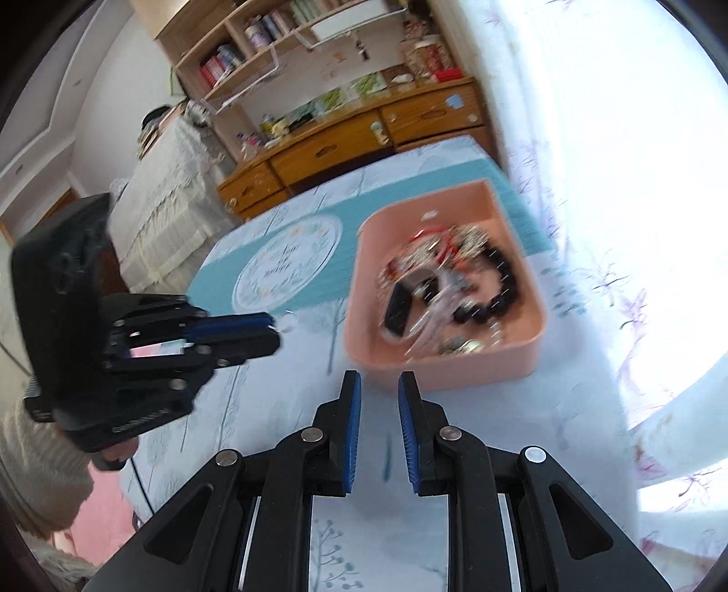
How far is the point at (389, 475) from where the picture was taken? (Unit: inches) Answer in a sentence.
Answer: The estimated depth of the point at (389, 475) from the camera is 6.4 inches.
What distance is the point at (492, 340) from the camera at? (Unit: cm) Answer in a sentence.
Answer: The depth of the point at (492, 340) is 18.3 centimetres.
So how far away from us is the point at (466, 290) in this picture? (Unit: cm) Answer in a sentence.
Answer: In camera coordinates, the point at (466, 290) has a depth of 21.9 centimetres.
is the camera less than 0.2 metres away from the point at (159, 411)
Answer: yes
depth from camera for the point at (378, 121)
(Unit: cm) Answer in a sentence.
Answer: Seen from the camera, the point at (378, 121) lies at a depth of 80.8 centimetres.
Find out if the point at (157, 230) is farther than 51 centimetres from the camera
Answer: yes
